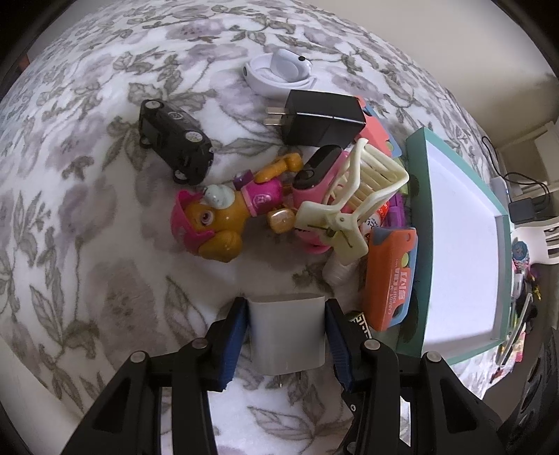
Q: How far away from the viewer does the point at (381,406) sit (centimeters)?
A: Approx. 4.6 centimeters
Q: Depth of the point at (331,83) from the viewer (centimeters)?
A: Approx. 17.0 centimeters
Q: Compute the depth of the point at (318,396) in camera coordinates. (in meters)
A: Approx. 0.125 meters
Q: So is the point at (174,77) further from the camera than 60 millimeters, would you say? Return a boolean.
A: True
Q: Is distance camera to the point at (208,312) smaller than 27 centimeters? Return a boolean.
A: True
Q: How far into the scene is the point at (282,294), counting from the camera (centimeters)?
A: Approx. 13.0 centimeters
